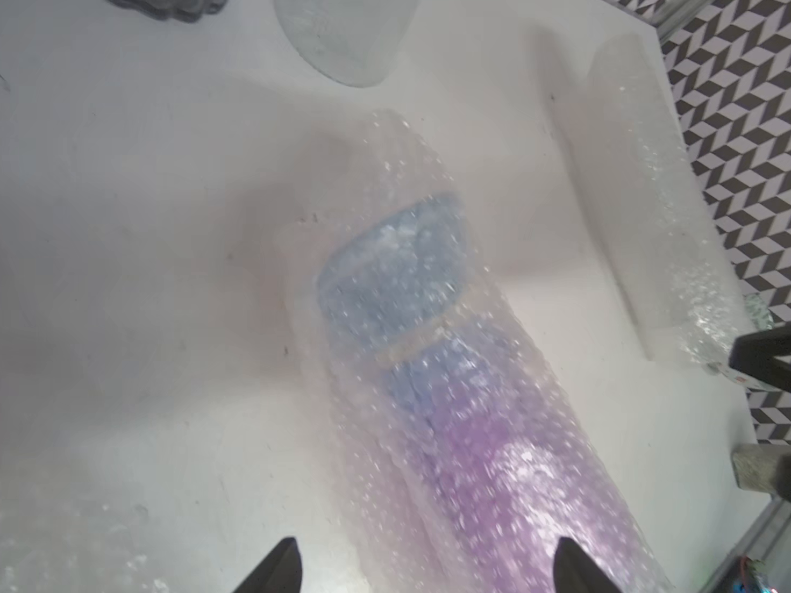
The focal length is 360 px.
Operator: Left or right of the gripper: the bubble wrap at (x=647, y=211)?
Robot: right
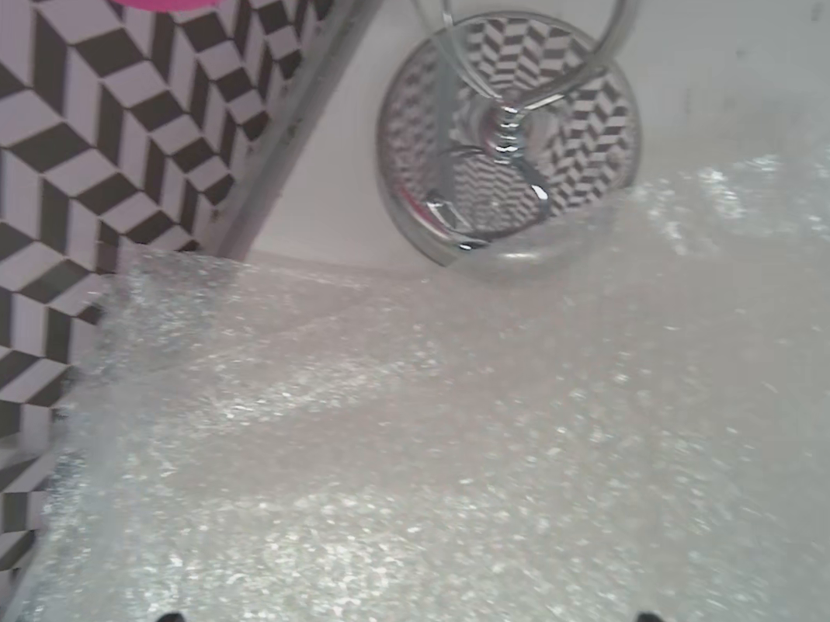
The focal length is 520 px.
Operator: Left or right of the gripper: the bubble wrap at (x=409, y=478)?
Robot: right
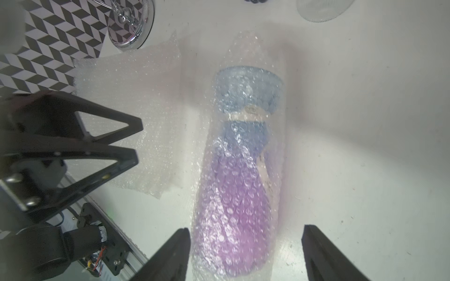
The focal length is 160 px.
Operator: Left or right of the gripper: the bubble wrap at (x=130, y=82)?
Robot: left
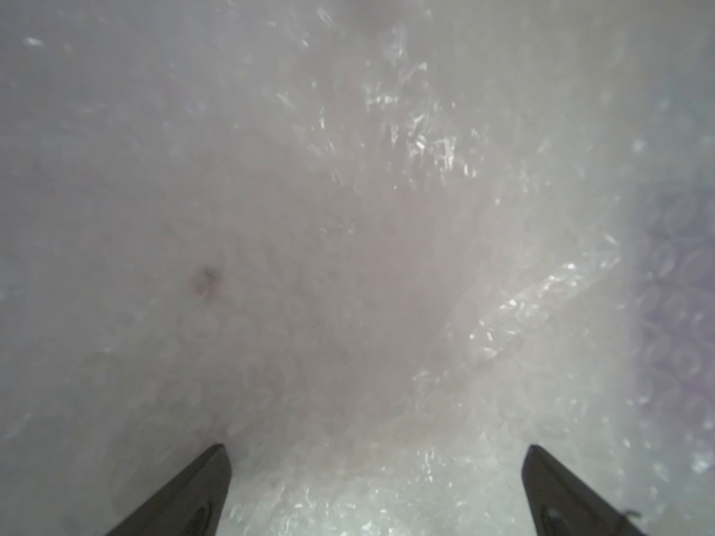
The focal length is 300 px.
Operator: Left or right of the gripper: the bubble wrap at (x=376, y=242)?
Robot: right
